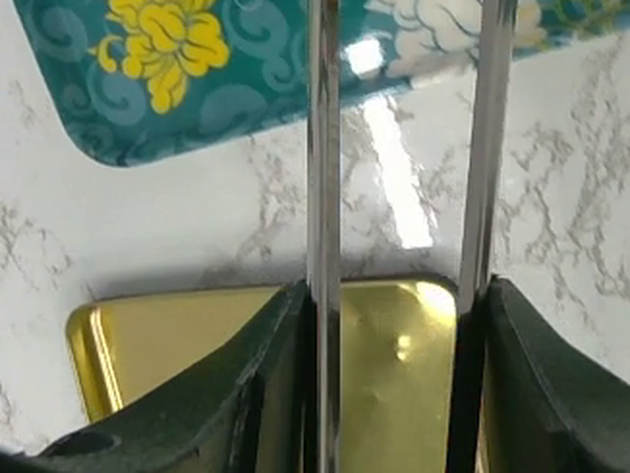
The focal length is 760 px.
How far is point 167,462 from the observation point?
0.064 m

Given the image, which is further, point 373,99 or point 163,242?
point 163,242

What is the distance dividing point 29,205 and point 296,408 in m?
0.258

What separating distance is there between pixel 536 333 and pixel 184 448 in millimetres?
59

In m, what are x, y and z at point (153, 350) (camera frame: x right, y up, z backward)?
(-0.069, -0.049, -0.344)

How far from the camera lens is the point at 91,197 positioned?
331 mm

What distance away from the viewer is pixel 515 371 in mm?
99

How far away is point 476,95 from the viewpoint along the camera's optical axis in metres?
0.262

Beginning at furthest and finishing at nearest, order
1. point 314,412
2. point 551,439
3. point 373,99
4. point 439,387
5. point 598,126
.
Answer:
point 439,387 > point 373,99 > point 598,126 > point 314,412 > point 551,439

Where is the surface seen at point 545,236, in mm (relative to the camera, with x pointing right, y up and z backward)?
(88, 0, -281)

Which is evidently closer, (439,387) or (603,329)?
(603,329)

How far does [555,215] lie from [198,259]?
14.8 cm

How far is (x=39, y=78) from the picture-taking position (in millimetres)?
321

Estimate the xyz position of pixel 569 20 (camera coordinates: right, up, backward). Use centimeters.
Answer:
(8.7, 7.5, -25.0)

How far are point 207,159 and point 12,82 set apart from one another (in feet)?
0.291

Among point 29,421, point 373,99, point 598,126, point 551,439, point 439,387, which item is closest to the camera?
point 551,439

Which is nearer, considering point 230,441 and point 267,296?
point 230,441

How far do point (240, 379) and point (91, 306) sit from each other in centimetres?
25.5

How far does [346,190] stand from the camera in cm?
29.8

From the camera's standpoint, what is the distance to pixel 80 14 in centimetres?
30.2

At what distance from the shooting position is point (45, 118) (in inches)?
12.83

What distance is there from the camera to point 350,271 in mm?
308

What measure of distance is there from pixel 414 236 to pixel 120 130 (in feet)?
0.411
